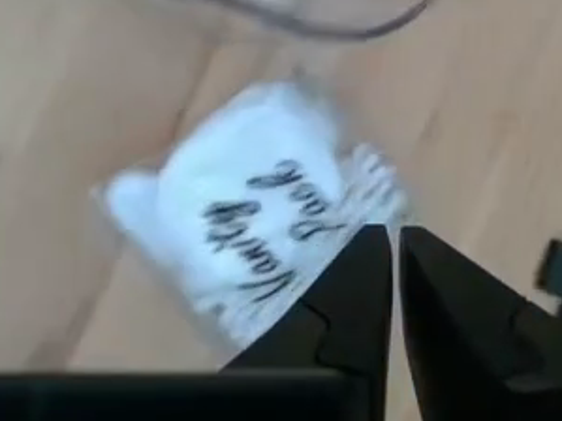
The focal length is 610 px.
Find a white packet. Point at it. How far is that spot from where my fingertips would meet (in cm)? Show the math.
Where the fingertips would meet: at (397, 258), depth ~ 11.0 cm
White packet: at (264, 194), depth ~ 21.6 cm
Forward = object depth - fingertip depth = 21.6 - 11.0 = 10.6 cm
Right of the fingertips ~ -3.7 cm
Down from the fingertips ~ -0.4 cm
Straight-line distance = sqrt(forward**2 + right**2 + down**2) = sqrt(10.6**2 + (-3.7)**2 + (-0.4)**2) = 11.2 cm
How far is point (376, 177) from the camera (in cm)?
23.7
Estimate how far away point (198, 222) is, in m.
0.213
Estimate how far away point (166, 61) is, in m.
0.226
